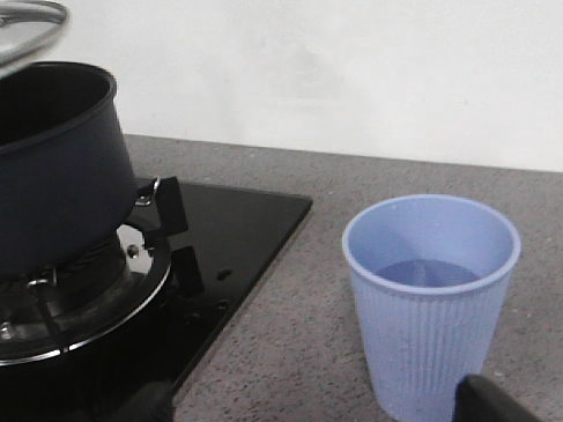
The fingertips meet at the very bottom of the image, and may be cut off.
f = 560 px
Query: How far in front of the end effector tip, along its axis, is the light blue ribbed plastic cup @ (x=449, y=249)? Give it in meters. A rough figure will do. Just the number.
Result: 0.19
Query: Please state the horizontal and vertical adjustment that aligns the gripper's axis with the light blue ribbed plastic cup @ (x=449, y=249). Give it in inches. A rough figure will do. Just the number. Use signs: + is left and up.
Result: [-3, -1]
